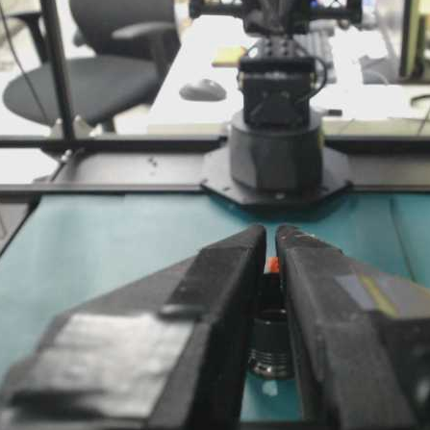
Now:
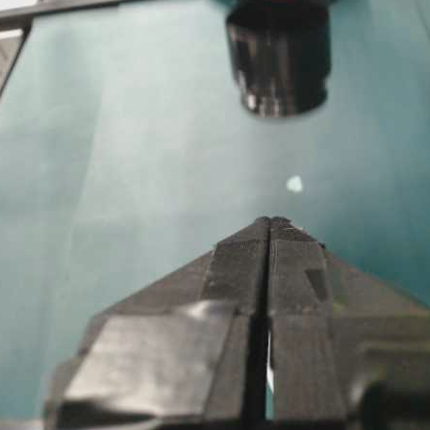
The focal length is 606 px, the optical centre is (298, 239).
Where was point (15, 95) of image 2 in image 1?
[11, 264]
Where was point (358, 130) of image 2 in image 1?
hidden
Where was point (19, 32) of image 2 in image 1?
[26, 206]
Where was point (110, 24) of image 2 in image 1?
[113, 210]
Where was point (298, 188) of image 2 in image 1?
[275, 389]
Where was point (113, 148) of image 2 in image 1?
hidden
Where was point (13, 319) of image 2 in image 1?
out of view
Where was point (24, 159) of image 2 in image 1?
[6, 326]
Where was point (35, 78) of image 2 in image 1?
[33, 250]
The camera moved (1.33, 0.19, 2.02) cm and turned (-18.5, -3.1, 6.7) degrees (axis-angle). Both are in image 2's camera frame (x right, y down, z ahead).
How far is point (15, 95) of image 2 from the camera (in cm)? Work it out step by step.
Same point in image 1: (11, 264)
Lens distortion: too large to triangulate
Depth by eye ≈ 64.8 cm
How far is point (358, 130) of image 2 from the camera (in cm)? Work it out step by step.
Same point in image 1: hidden, so can't triangulate
Depth by eye ≈ 53.9 cm
